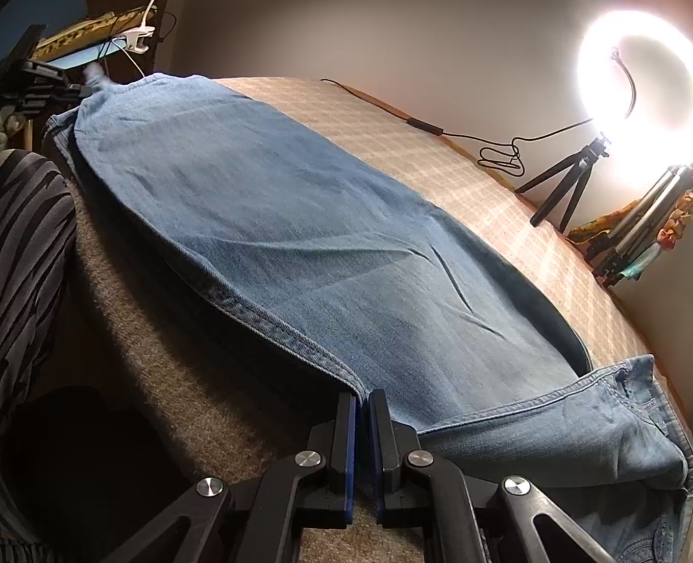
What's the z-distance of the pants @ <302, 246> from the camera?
19.0 centimetres from the camera.
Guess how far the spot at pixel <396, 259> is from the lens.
Depth: 21.5 centimetres.
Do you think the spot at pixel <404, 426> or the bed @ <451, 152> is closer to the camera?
That's the spot at pixel <404, 426>.
